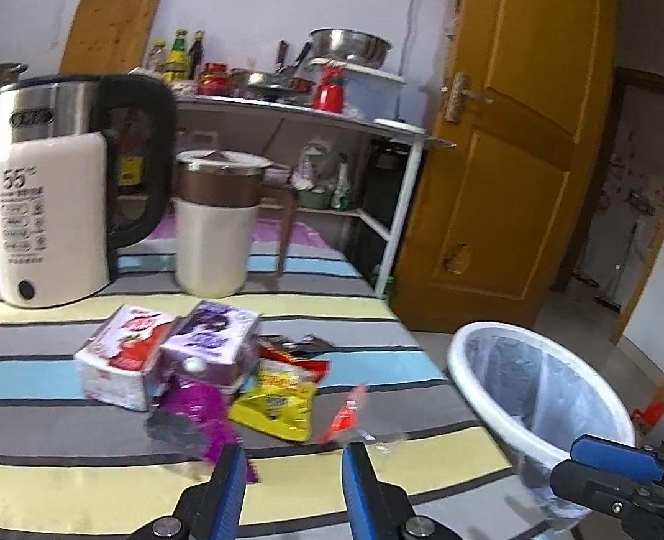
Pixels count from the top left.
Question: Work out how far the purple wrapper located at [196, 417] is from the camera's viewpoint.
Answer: 17.0 cm.

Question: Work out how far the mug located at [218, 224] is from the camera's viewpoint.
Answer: 33.6 cm.

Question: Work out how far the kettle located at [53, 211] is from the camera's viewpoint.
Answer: 27.0 cm.

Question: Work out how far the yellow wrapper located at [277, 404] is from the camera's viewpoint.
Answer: 23.0 cm.

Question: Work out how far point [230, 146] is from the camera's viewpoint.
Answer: 131.3 cm.

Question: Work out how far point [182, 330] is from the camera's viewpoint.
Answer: 24.3 cm.

